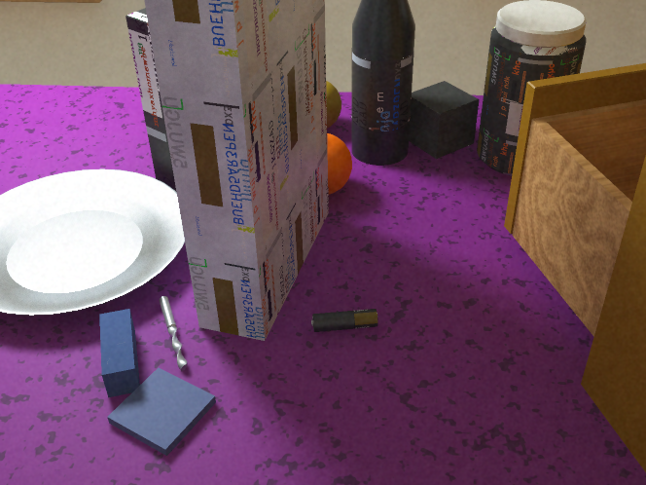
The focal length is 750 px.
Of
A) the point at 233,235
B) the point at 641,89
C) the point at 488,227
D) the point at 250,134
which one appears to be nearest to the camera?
the point at 250,134

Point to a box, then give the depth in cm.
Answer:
(242, 117), 46.0 cm

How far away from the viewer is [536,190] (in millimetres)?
598

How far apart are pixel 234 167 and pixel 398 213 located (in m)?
0.257

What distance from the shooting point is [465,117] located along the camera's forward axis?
0.774 metres

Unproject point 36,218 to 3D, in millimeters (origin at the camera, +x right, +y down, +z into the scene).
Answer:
(-267, -22, 702)

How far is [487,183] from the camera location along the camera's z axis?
744 millimetres

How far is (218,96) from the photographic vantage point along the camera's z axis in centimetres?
45.6

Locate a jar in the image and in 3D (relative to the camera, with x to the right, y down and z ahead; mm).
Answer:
(520, 59), at (178, -164, 675)

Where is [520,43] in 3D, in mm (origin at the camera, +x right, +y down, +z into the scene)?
(176, -178, 671)

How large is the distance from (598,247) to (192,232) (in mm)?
287

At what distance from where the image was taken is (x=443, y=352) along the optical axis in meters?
0.568

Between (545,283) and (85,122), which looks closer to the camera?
(545,283)

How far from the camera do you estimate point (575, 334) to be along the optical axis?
1.902 feet

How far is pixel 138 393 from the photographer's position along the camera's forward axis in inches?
20.99

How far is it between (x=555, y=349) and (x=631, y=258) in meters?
0.136

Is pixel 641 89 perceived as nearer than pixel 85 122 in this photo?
Yes

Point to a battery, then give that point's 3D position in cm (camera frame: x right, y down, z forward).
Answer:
(344, 319), at (1.7, 5.9, 58.0)

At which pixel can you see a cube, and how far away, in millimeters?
(443, 119), 755 millimeters

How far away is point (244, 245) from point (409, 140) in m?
0.339

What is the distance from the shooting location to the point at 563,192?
1.835 ft
